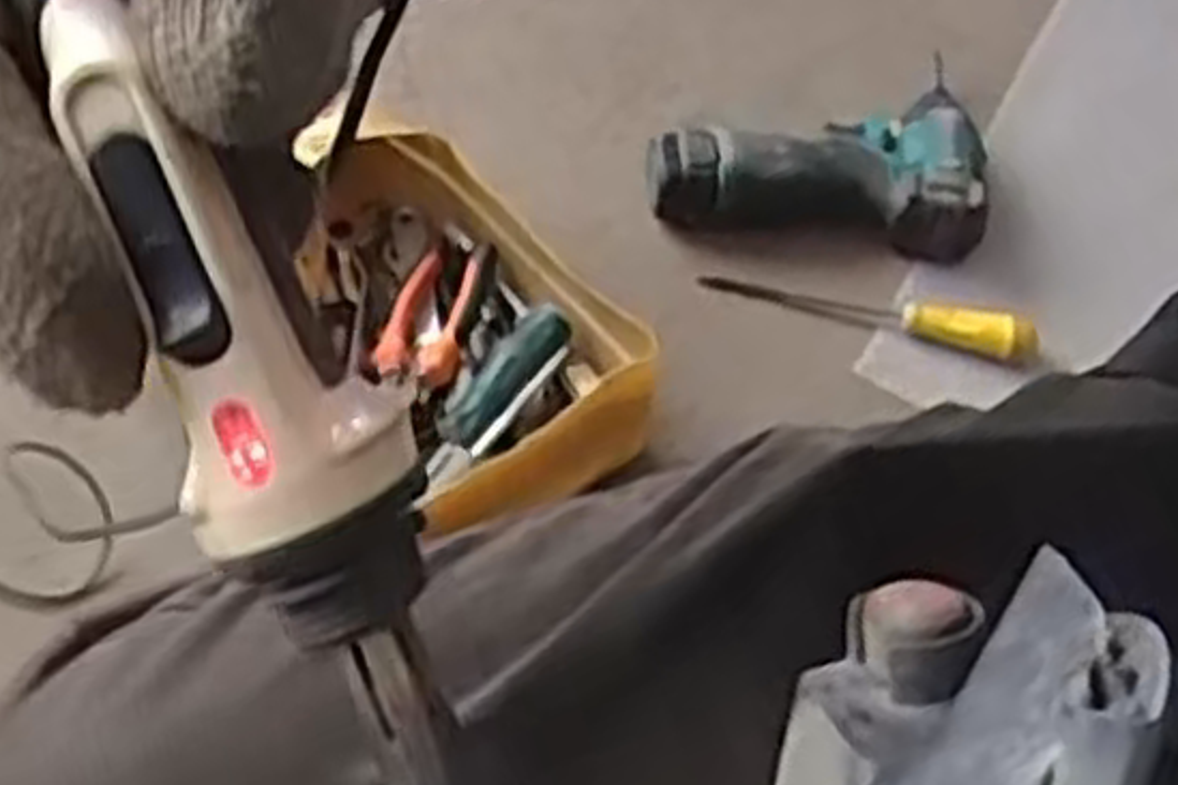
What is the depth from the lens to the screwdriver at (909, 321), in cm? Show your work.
Edges: (702, 275), (1038, 358)
Real size across the line of sight ≈ 20.1 cm
Size in the image = sqrt((1038 - 702)^2 + (358 - 275)^2) = 346 px
Focal length ≈ 1590 px
Distance from the camera = focal length * real size / size in the image = 1590 * 20.1 / 346 = 92.4 cm
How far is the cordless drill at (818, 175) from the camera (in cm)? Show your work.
Edges: (655, 218), (982, 136)
Real size across the line of sight ≈ 20.8 cm
Size in the image = sqrt((982 - 655)^2 + (218 - 136)^2) = 337 px
Distance from the camera = focal length * real size / size in the image = 1590 * 20.8 / 337 = 98.1 cm
